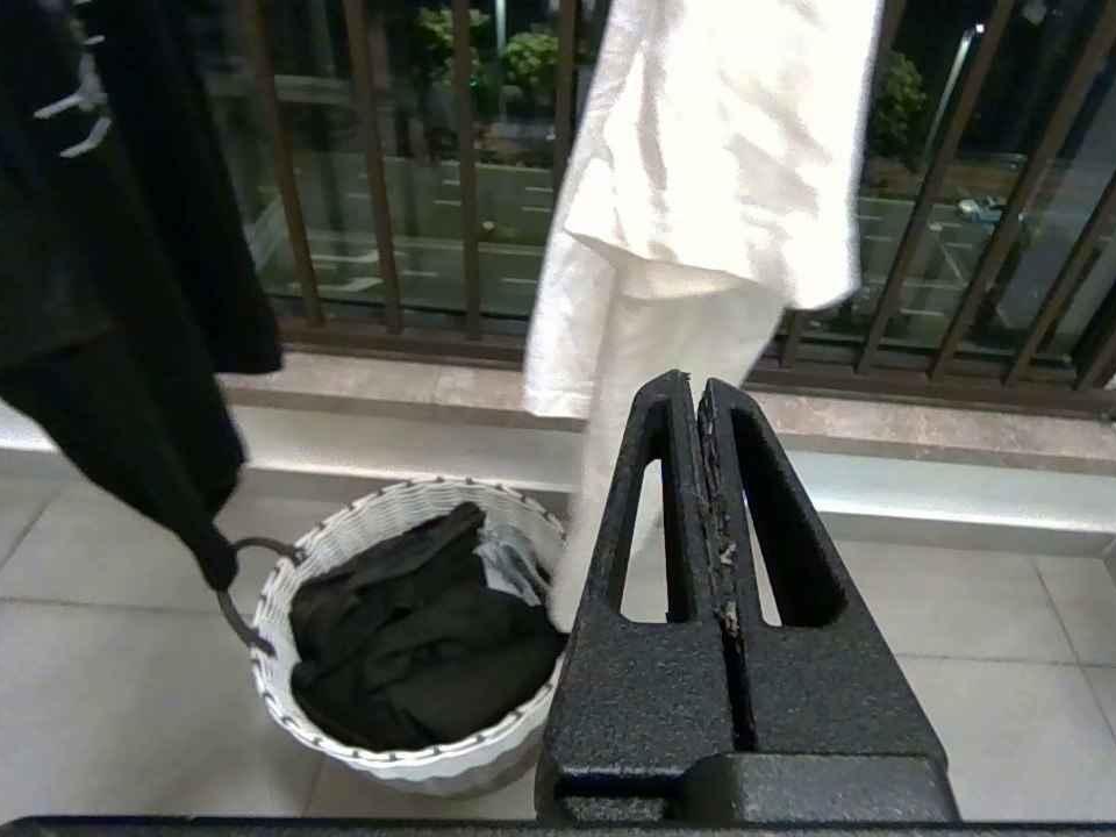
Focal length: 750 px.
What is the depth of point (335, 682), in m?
0.815
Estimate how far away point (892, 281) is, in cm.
113.4
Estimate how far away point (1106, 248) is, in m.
1.101
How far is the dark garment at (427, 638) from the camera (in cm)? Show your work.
True span ≈ 25.1 cm
Opposite edges: (303, 707), (508, 593)
Span in pixels = √((508 − 303)² + (707 − 593)²) = 235 px
Distance from the camera = focal length × true span ÷ span in pixels = 750 × 25.1 ÷ 235 = 80.1 cm
